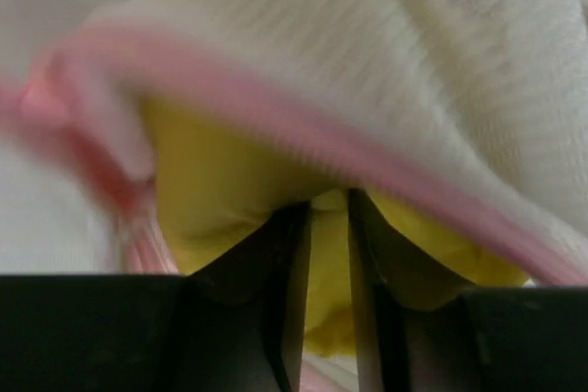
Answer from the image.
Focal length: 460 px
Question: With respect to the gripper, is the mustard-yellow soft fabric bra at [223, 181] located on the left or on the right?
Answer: Going by the photo, left.

